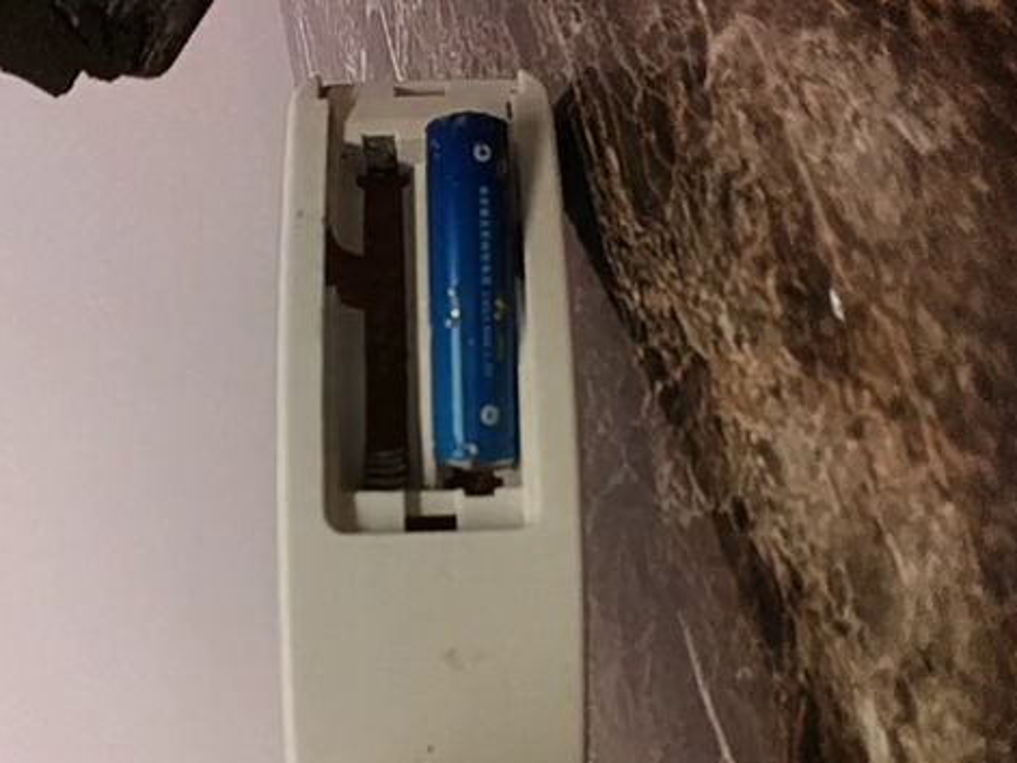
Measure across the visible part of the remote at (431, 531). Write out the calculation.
Physical size ~ 3.4 cm
Edges: (278, 535), (578, 528)
Size in the image = sqrt((578 - 278)**2 + (535 - 528)**2) = 300 px
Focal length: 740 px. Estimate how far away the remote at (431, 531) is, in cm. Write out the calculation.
Distance = focal length * physical size / size in the image = 740 * 3.4 / 300 = 8.4 cm
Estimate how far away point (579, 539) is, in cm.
8.2
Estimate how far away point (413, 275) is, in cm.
9.1
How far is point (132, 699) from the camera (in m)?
0.549
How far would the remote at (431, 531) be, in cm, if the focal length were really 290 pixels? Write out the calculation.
Distance = focal length * physical size / size in the image = 290 * 3.4 / 300 = 3.3 cm
